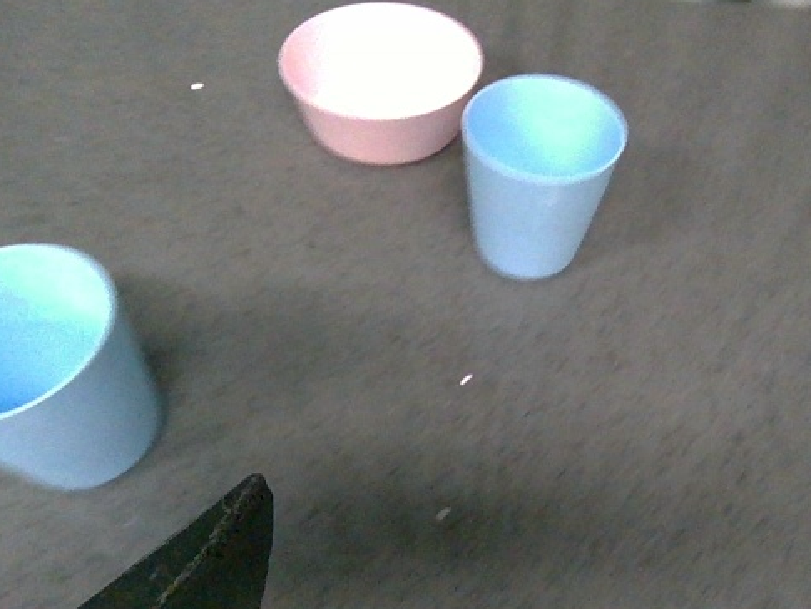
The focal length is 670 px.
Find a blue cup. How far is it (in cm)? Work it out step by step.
Position in the image: (544, 133)
Edge pixels: (544, 74), (544, 276)
Span in the image = 276 - 74 = 202 px
Physical span ≈ 10.1 cm
Distance = focal length * physical span / span in the image = 670 * 10.1 / 202 = 33.5 cm
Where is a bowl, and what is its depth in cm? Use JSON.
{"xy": [380, 74], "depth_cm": 44.1}
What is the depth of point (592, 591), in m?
0.27
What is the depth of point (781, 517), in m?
0.29
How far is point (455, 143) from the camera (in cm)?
42.4
